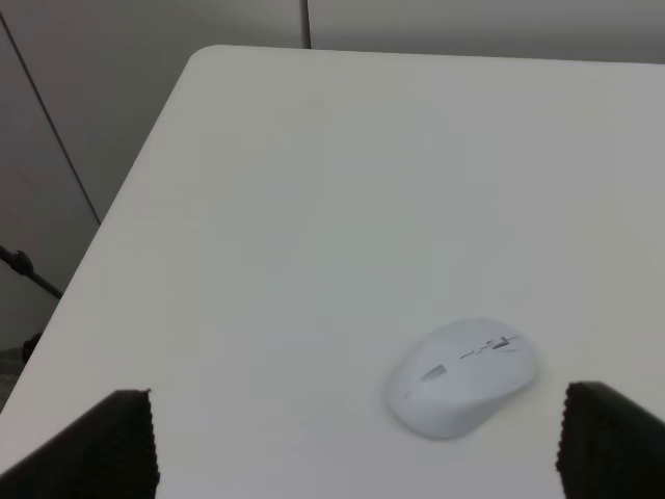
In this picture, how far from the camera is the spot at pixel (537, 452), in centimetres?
Its depth is about 37.4 centimetres.
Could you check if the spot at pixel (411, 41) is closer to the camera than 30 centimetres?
No
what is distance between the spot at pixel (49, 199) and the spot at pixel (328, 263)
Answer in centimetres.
Roughly 61.4 centimetres in a straight line.
